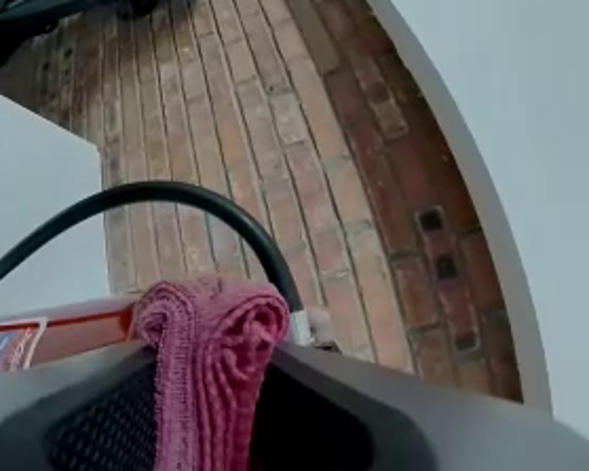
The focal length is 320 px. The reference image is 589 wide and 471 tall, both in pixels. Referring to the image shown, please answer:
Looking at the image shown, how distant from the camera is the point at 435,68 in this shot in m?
0.41

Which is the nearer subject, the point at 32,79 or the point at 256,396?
the point at 256,396

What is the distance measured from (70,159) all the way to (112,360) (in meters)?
0.66

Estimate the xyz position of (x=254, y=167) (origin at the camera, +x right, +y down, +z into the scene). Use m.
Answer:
(-0.074, -0.127, 0.594)

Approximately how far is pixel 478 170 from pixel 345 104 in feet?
0.90

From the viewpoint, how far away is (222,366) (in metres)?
0.09

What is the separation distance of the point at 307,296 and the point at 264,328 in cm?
45.2

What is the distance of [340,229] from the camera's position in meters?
0.55

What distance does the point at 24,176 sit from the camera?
427mm

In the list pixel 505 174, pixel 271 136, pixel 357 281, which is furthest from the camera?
pixel 271 136

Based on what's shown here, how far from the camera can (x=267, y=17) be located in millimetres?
638

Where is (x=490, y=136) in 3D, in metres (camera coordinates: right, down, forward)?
(0.256, -0.117, 0.385)

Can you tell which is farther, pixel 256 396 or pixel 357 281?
pixel 357 281

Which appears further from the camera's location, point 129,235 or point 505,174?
point 129,235

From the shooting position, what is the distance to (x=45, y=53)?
0.79 meters

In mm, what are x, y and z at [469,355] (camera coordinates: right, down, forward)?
(278, 190, 491)

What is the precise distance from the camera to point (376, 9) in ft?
1.68

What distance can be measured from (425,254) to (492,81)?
0.895 feet

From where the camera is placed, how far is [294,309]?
0.559 ft

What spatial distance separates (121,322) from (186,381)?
0.09 m

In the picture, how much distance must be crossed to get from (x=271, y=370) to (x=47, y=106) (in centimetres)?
107.3

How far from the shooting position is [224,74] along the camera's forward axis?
634mm

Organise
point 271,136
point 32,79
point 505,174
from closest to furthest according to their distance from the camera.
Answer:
point 505,174
point 271,136
point 32,79
